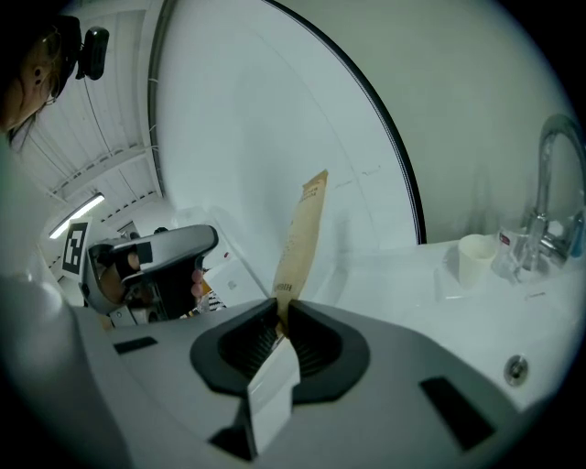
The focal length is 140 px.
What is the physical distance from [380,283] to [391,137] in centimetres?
31.4

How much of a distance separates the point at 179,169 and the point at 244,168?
3.611ft

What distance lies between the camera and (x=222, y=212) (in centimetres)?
80.6

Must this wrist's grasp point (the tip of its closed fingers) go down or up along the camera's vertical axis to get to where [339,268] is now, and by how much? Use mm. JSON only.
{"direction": "down", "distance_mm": 53}

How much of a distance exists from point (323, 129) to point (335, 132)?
2.9 cm

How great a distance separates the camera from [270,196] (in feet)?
1.581

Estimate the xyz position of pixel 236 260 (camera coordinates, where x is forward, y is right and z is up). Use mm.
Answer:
(928, -384, -195)

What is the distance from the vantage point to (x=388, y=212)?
0.273 metres

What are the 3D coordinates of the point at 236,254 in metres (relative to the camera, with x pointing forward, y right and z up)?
(0.977, -0.403, -0.157)

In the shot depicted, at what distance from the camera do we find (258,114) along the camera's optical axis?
0.330 m

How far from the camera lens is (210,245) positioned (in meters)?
0.127

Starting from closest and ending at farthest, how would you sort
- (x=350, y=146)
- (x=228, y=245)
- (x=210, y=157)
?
(x=350, y=146) < (x=210, y=157) < (x=228, y=245)

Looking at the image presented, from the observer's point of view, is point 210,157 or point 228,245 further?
point 228,245

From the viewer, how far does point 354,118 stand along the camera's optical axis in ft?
0.706

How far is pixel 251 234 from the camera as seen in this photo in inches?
28.13

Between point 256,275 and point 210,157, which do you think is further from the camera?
point 256,275

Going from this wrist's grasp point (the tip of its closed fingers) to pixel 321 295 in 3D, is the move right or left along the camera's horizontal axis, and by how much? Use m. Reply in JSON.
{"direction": "right", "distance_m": 0.085}

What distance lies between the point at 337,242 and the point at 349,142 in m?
0.272

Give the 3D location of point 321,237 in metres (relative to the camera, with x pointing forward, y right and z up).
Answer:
(0.437, 0.098, -0.015)

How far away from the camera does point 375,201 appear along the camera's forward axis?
279 millimetres

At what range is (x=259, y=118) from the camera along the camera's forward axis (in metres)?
0.336

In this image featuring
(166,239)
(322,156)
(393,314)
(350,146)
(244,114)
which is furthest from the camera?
(244,114)

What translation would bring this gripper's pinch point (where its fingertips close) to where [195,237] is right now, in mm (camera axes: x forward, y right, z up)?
(12, -86, 48)

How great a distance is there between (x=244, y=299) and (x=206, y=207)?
75.7cm

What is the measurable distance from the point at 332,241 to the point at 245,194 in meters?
0.402

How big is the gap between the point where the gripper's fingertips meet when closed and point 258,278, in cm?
96.0

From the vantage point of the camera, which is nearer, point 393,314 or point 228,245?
point 393,314
